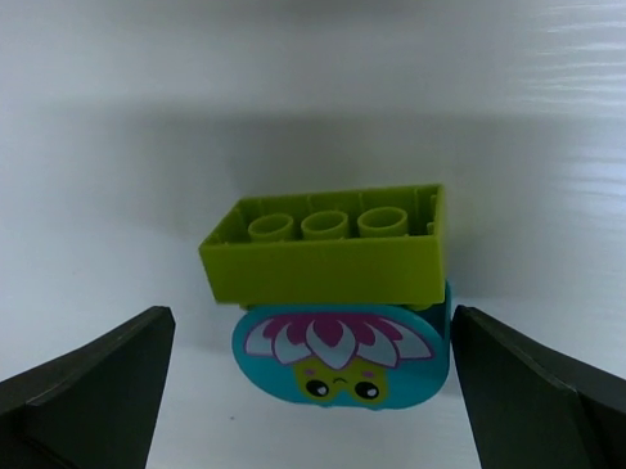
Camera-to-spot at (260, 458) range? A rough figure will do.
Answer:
Around 0.22 meters.
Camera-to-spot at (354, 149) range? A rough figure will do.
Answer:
Around 0.14 meters.
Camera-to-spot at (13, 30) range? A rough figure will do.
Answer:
Around 0.15 meters.
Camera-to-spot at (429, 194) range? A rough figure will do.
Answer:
Around 0.14 meters.
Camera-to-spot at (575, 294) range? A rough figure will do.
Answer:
Around 0.15 meters.
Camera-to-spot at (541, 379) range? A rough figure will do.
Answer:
Around 0.09 meters.
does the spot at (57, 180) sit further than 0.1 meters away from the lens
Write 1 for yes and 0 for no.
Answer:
1
